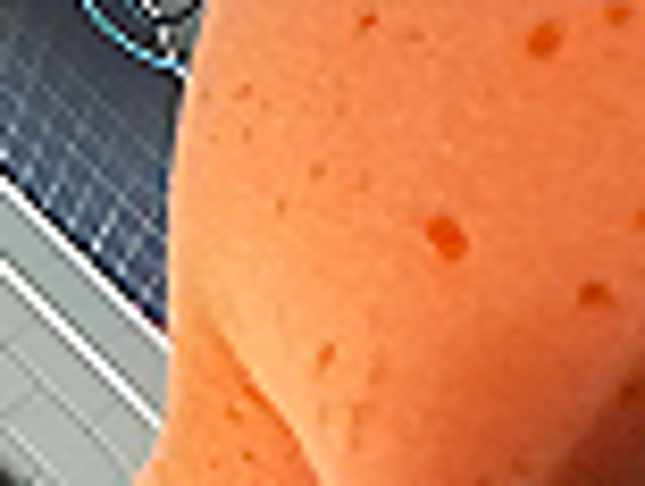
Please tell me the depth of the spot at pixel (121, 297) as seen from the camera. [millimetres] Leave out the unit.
1065
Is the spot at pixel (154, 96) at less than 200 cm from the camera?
Yes
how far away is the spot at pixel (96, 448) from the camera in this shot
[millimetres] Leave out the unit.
934
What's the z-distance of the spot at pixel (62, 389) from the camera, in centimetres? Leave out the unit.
95.6
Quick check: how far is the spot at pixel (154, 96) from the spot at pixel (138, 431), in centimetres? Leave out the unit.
44.2
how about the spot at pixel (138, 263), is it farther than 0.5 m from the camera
Yes
